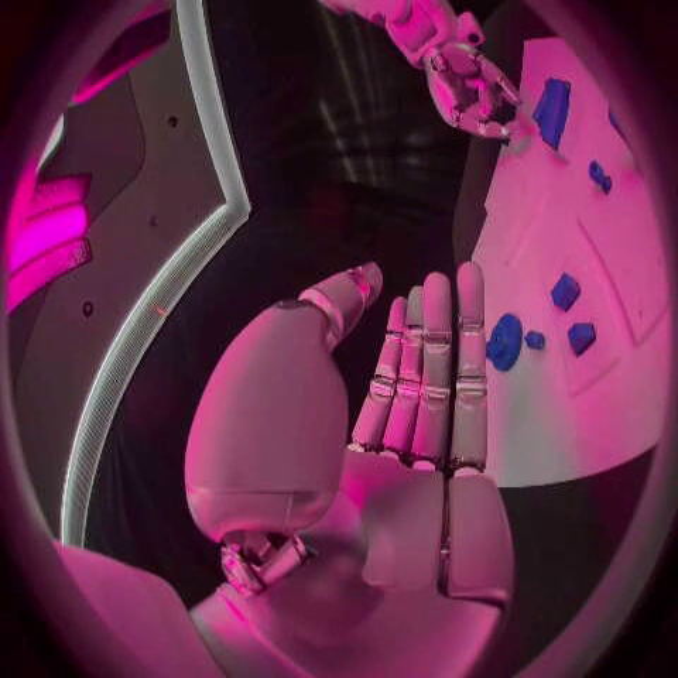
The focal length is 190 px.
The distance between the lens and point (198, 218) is 1105 millimetres.
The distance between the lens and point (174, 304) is 1066 millimetres.
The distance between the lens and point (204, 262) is 1192 millimetres.
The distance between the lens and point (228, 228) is 1291 millimetres.
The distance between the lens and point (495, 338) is 205 millimetres.
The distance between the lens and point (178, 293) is 1072 millimetres.
